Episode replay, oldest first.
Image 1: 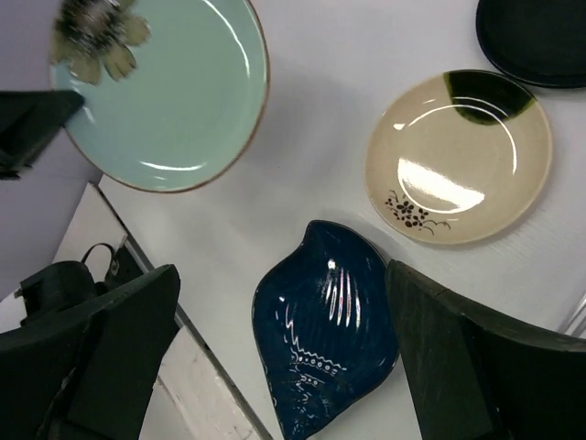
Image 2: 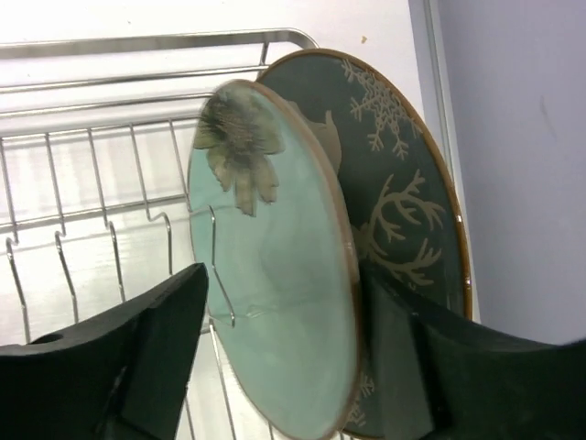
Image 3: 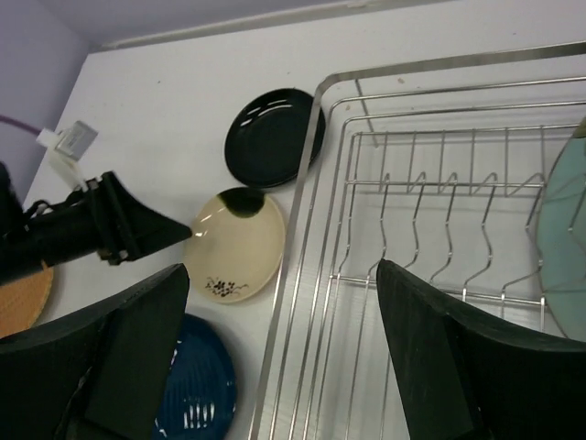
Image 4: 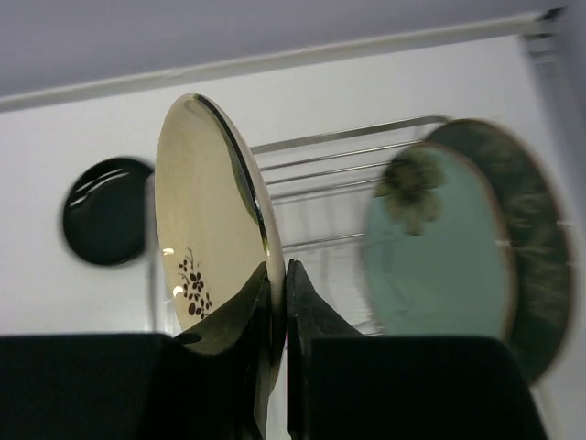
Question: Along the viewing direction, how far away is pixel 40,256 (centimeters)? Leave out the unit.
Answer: 47.4

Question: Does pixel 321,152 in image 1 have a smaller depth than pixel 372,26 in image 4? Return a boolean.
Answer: true

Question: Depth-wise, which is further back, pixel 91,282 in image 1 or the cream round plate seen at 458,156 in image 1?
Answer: pixel 91,282 in image 1

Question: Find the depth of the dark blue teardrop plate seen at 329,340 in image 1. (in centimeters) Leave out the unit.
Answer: 33.8

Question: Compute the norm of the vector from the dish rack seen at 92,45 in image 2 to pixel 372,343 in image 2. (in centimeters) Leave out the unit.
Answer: 21.0

